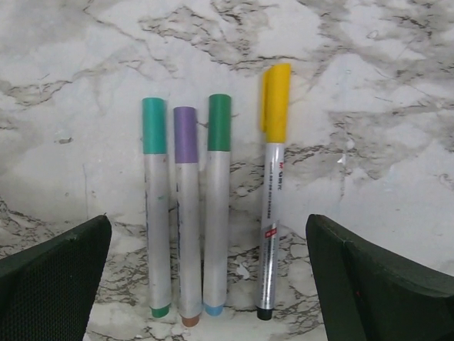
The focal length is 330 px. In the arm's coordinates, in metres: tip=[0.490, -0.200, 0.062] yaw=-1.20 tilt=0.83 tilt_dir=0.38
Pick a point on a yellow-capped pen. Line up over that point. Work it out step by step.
Yellow-capped pen: at (277, 76)
Going straight down, the gripper lands at: (211, 210)
Offset right in the image ~ 0.035 m
Offset up in the image ~ 0.073 m
Image right, in the arm's axes = (cos(yaw), sin(yaw)) = (cos(-1.20), sin(-1.20)) = (0.362, -0.932)
Image up, in the arm's axes = (-sin(yaw), cos(yaw)) = (0.932, 0.362)
Move = offset right * image right + offset up * image up = 0.035 * (0.362, -0.932) + 0.073 * (0.932, 0.362) = (0.081, -0.006) m
Target = tip + move = (0.490, -0.200) + (0.081, -0.006) = (0.571, -0.206) m
Distance to move = sqrt(0.081**2 + (-0.006)**2) = 0.081 m
Already lined up (within 0.02 m)? 0.081 >= 0.02, so no
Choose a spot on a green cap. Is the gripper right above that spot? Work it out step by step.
Green cap: at (220, 99)
Going straight down, the gripper lands at: (211, 210)
Offset right in the image ~ 0.005 m
Offset up in the image ~ 0.062 m
Image right, in the arm's axes = (cos(yaw), sin(yaw)) = (cos(-1.20), sin(-1.20)) = (0.362, -0.932)
Image up, in the arm's axes = (-sin(yaw), cos(yaw)) = (0.932, 0.362)
Move = offset right * image right + offset up * image up = 0.005 * (0.362, -0.932) + 0.062 * (0.932, 0.362) = (0.060, 0.018) m
Target = tip + move = (0.490, -0.200) + (0.060, 0.018) = (0.550, -0.182) m
Distance to move = sqrt(0.060**2 + 0.018**2) = 0.063 m
Lined up (within 0.02 m)? 0.063 >= 0.02, so no
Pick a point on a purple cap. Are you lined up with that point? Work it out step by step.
Purple cap: at (184, 111)
Going straight down, the gripper lands at: (211, 210)
Offset right in the image ~ -0.014 m
Offset up in the image ~ 0.054 m
Image right, in the arm's axes = (cos(yaw), sin(yaw)) = (cos(-1.20), sin(-1.20)) = (0.362, -0.932)
Image up, in the arm's axes = (-sin(yaw), cos(yaw)) = (0.932, 0.362)
Move = offset right * image right + offset up * image up = -0.014 * (0.362, -0.932) + 0.054 * (0.932, 0.362) = (0.045, 0.033) m
Target = tip + move = (0.490, -0.200) + (0.045, 0.033) = (0.535, -0.167) m
Distance to move = sqrt(0.045**2 + 0.033**2) = 0.056 m
Lined up (within 0.02 m)? 0.056 >= 0.02, so no
